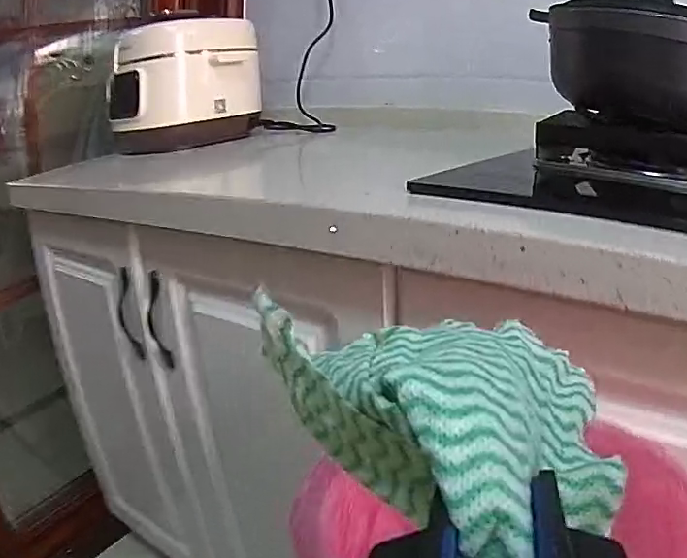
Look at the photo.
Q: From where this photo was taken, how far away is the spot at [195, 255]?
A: 0.651m
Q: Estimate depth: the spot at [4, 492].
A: 1.106m
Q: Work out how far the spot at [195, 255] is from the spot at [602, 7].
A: 0.489m
